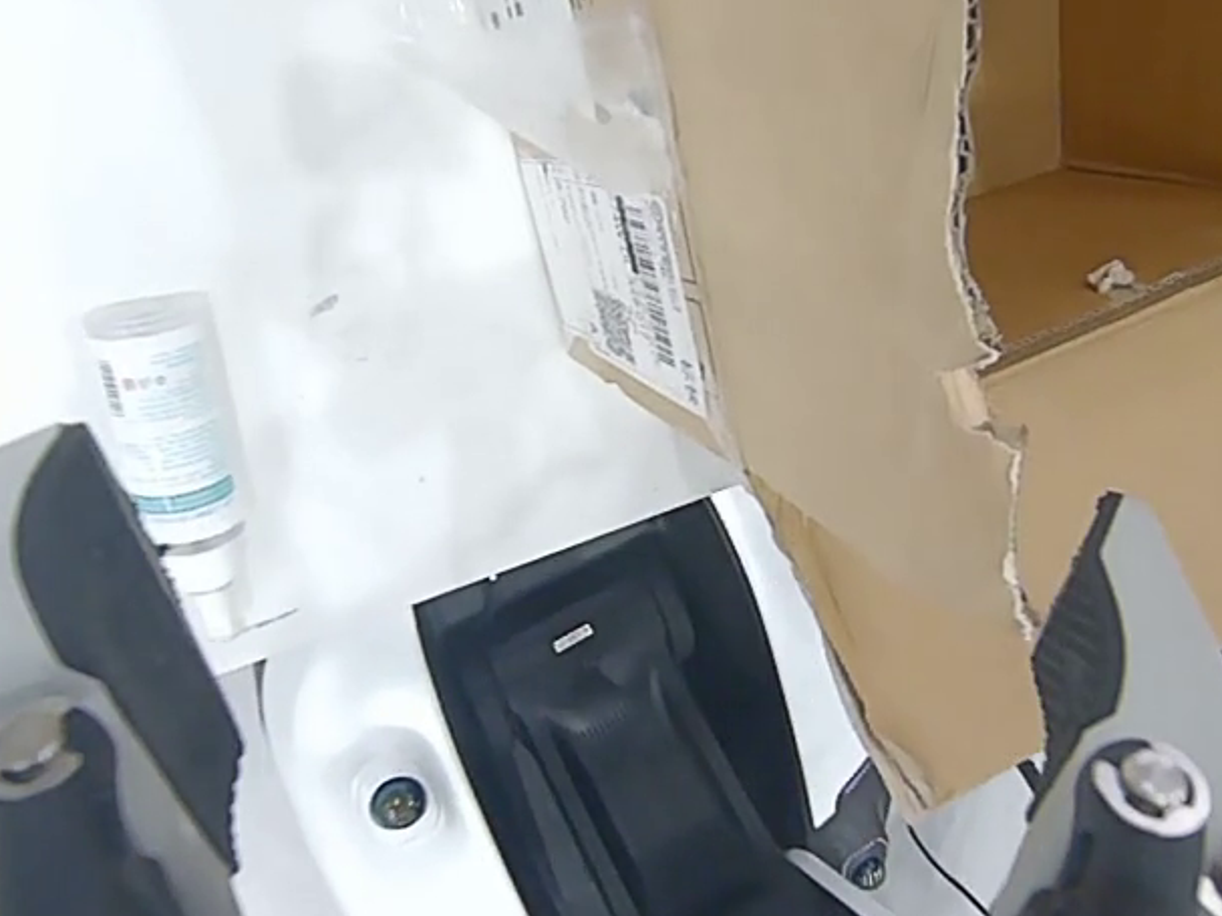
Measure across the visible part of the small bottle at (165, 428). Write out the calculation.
Real size ≈ 13.5 cm
Endpoints: (144, 298), (199, 628)
Apparent size = √((199 - 144)² + (628 - 298)²) = 335 px
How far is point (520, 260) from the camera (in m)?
0.424
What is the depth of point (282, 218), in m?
0.380
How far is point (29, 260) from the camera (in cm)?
34.8
